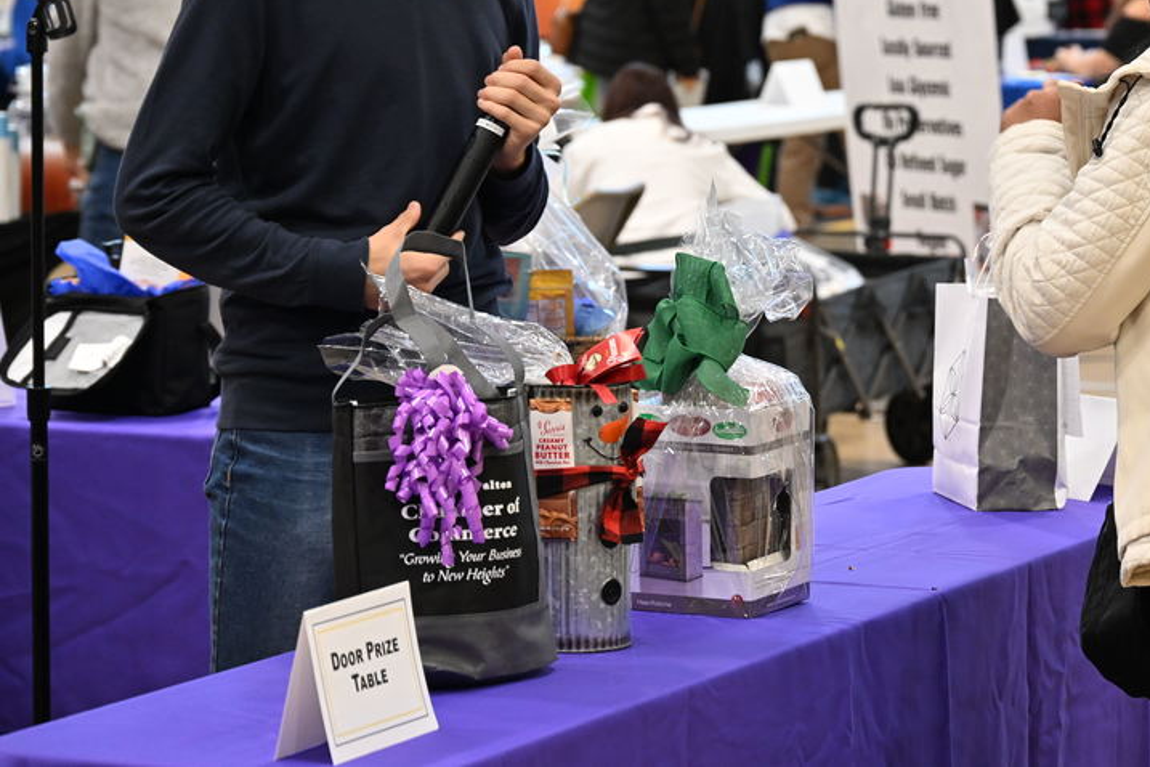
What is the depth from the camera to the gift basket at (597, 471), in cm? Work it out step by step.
Edge pixels: (591, 345), (616, 650)
Actual size across the view ≈ 31.7 cm
Apparent size = sqrt((616 - 591)^2 + (650 - 345)^2) = 306 px
Focal length ≈ 5240 px
Distance = focal length * actual size / apparent size = 5240 * 31.7 / 306 = 542.8 cm
